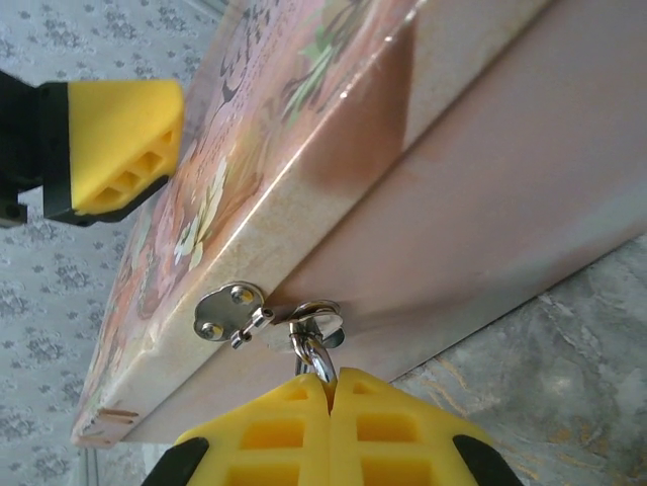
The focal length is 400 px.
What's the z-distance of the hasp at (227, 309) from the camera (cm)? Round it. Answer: 9 centimetres
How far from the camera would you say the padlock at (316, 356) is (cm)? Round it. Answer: 9 centimetres
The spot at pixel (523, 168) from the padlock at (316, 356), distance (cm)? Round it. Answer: 6 centimetres
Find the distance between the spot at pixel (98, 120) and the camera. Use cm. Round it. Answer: 16 centimetres
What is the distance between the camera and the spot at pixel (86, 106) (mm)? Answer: 164 millimetres
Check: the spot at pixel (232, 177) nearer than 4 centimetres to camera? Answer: no
